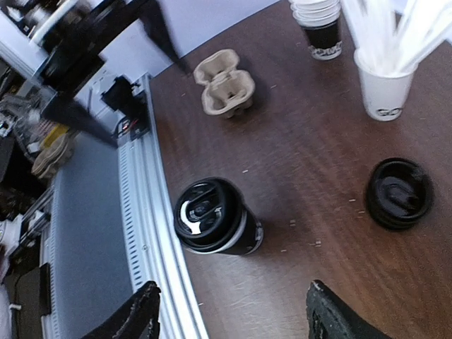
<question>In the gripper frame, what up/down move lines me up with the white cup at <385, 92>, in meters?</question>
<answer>up: 0.074 m</answer>
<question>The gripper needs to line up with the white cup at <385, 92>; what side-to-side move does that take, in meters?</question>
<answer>right: 0.212 m</answer>
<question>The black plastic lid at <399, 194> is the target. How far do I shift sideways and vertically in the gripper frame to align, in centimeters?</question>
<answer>right: 21.1 cm, down: 4.3 cm</answer>
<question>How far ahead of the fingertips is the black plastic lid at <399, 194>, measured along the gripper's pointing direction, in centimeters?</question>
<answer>approximately 15.2 cm</answer>
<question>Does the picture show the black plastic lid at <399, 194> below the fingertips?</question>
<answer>no</answer>
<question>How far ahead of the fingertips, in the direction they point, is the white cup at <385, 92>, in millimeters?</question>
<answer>approximately 228 mm</answer>
